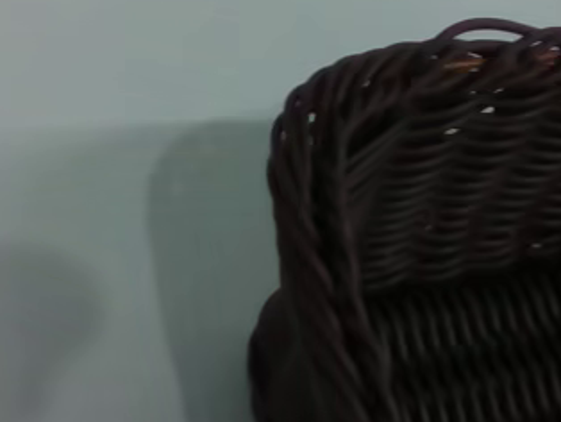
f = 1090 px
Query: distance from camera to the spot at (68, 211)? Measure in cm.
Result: 37.6
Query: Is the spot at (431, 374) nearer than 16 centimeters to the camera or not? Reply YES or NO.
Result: NO
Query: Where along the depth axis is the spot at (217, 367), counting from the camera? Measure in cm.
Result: 36.7
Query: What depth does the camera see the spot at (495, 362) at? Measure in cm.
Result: 38.6
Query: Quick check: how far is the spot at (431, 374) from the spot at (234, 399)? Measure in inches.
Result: 2.7
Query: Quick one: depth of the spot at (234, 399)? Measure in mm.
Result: 364
